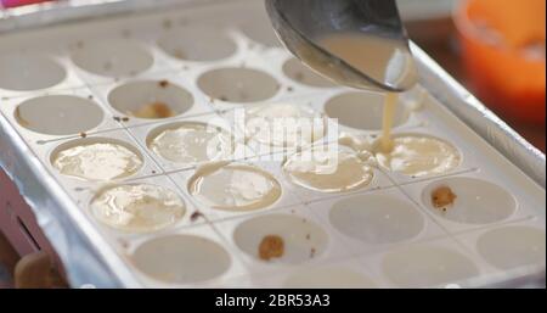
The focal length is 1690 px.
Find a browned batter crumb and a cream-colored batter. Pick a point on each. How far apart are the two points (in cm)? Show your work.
Browned batter crumb: pixel (154, 111), depth: about 88.7 cm
Cream-colored batter: pixel (328, 171), depth: about 82.5 cm
Gap across the image: about 9.4 cm
Depth gap = 88.7 - 82.5 = 6.2 cm
Total distance = sqrt(gap across the image^2 + depth gap^2) = sqrt(9.4^2 + 6.2^2) = 11.3 cm
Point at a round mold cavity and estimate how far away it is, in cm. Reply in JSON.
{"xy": [181, 260], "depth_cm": 76.8}
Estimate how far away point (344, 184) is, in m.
0.815
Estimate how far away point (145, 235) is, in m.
0.769
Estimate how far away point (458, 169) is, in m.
0.827
